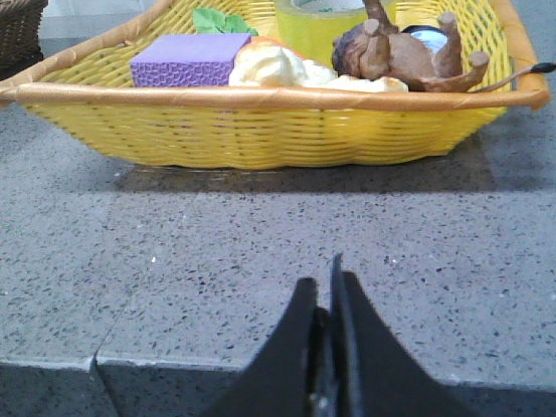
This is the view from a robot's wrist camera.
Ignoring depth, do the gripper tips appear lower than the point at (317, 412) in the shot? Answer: no
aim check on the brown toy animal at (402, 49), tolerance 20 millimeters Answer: no
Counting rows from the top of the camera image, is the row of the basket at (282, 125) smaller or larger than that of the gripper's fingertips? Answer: smaller
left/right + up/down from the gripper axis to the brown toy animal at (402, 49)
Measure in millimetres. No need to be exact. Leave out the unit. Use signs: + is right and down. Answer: [43, -41]
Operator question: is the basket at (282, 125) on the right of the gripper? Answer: no
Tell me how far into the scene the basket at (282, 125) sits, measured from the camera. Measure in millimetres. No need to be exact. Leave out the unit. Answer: 255
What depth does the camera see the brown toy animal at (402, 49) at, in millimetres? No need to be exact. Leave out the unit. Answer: 281
